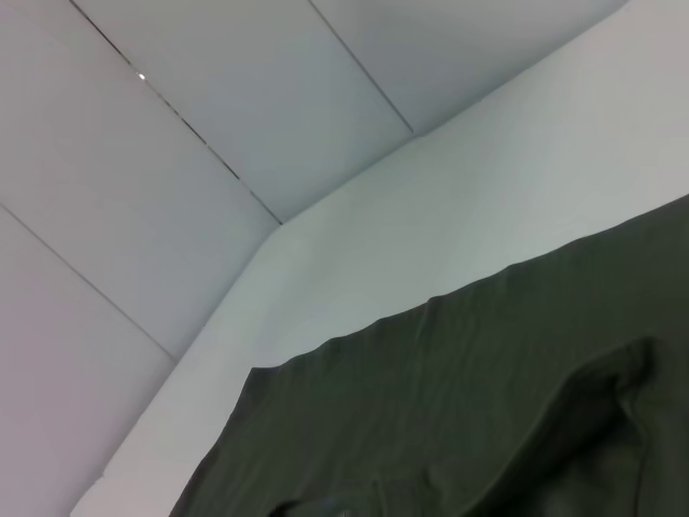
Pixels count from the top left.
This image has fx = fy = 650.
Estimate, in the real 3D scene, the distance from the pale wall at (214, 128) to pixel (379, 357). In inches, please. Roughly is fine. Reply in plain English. 31 inches
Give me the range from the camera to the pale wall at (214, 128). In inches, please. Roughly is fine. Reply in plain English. 49 inches, roughly.
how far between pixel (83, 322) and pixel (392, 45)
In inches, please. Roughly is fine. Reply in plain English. Close to 25 inches.
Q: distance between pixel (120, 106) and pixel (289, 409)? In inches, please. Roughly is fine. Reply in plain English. It comes to 30 inches.
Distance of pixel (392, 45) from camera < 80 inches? yes
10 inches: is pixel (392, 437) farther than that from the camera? yes
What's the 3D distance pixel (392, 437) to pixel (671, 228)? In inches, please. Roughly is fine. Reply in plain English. Looks like 9 inches.
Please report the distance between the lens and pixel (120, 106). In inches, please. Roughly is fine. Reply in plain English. That's 46 inches.
